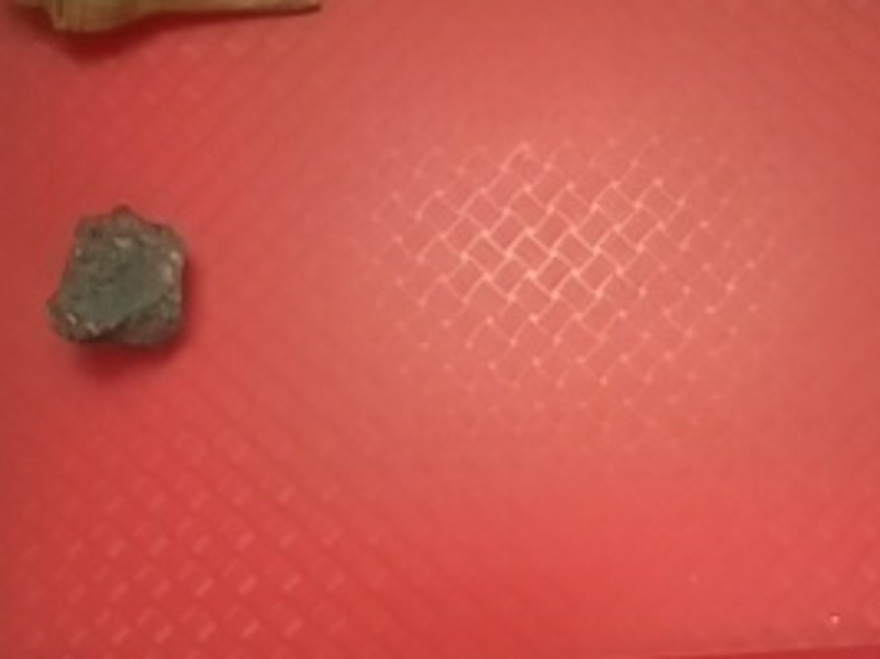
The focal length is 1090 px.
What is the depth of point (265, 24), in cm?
29.8
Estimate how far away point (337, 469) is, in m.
0.291
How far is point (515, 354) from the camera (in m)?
0.294
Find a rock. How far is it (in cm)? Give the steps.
Position in the image: (126, 278)
Edge pixels: (113, 343), (123, 208)
Apparent size = sqrt((123 - 113)^2 + (343 - 208)^2) = 135 px
True size ≈ 3.5 cm
Depth = focal length * true size / apparent size = 1090 * 3.5 / 135 = 28.3 cm
